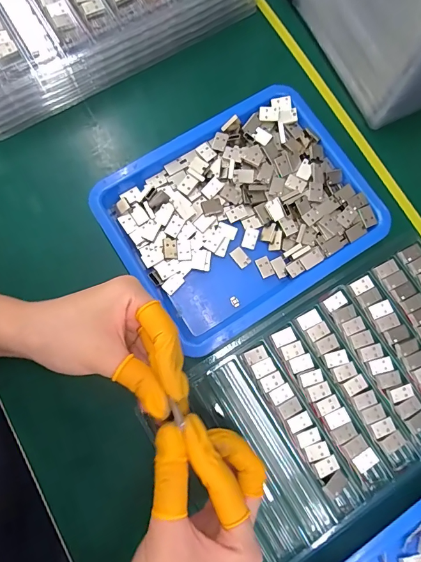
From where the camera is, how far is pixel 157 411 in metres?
0.226

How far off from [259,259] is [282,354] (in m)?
0.083

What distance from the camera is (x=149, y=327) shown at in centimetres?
23.8

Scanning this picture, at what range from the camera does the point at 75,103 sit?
1.185ft

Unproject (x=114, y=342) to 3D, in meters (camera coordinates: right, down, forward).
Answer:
(-0.061, 0.039, 0.239)

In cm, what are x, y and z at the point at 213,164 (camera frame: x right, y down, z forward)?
(0.3, -10.4, 32.8)

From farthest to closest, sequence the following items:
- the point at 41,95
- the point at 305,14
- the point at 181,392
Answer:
the point at 305,14
the point at 41,95
the point at 181,392

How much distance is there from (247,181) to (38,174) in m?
0.192

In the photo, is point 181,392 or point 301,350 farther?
point 301,350

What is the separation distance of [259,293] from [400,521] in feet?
0.650

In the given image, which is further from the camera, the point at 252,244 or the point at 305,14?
the point at 305,14

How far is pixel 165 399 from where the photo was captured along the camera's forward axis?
22.8 centimetres

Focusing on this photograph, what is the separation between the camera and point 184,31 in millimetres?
352

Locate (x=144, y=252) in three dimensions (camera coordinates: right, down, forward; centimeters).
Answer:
(-5.8, -2.5, 32.3)

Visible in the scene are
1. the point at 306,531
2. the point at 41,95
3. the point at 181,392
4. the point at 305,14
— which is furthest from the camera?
the point at 305,14

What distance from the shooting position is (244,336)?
1.063ft

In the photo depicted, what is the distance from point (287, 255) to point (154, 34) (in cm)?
23.9

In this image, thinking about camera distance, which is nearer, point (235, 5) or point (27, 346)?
point (27, 346)

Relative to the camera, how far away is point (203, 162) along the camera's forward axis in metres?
0.324

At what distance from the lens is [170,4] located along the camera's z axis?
0.330 meters

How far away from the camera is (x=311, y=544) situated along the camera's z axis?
287mm

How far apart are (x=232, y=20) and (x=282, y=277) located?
0.890 ft

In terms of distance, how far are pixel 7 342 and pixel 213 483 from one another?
0.154 meters
